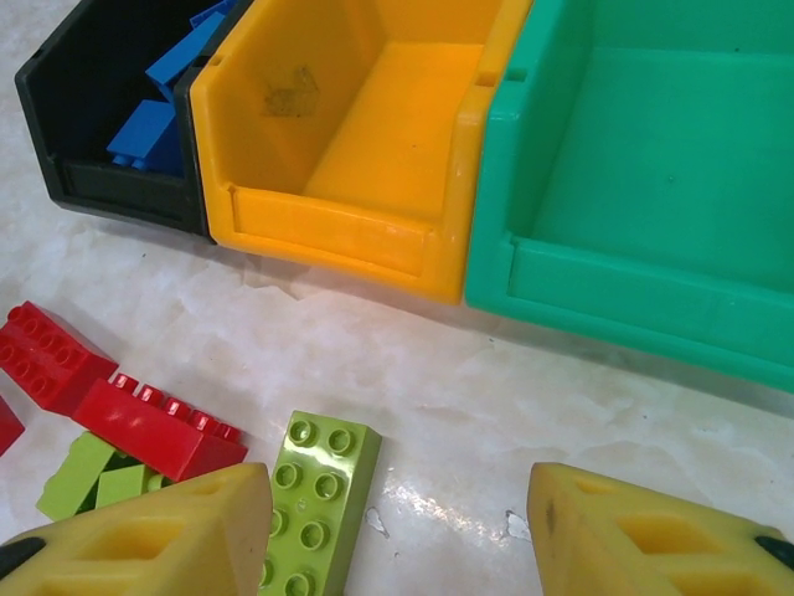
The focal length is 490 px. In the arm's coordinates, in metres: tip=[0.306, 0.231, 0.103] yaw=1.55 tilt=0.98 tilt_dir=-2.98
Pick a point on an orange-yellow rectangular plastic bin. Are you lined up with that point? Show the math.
Orange-yellow rectangular plastic bin: at (360, 236)
Spot straight below the gripper: (470, 525)
Gap right in the picture ≈ -0.029 m
Gap up in the picture ≈ 0.100 m
Picture right, in the arm's axes = (cos(yaw), sin(yaw)) = (cos(1.55), sin(1.55)) = (0.021, 1.000)
Picture up, in the arm's axes = (-sin(yaw), cos(yaw)) = (-1.000, 0.021)
Move = gap right · picture right + gap up · picture up = -0.029 · (0.021, 1.000) + 0.100 · (-1.000, 0.021) = (-0.101, -0.027) m
Goal = tip + move = (0.306, 0.231) + (-0.101, -0.027) = (0.205, 0.204) m
Length of the move = √((-0.101)² + (-0.027)²) = 0.105 m
Lined up (within 0.02 m)? 0.105 ≥ 0.02, so no
